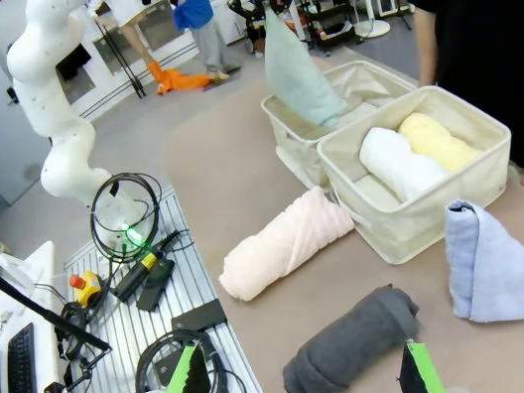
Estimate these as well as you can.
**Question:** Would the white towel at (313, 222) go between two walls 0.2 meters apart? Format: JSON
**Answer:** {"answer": true}

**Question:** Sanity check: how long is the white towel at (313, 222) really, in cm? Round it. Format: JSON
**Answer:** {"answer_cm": 24}

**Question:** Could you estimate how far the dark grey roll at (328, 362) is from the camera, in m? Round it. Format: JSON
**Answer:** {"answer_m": 0.45}

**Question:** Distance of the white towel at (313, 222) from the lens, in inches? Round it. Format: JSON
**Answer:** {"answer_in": 24}

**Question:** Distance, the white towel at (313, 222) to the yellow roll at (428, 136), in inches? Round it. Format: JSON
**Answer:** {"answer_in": 11}

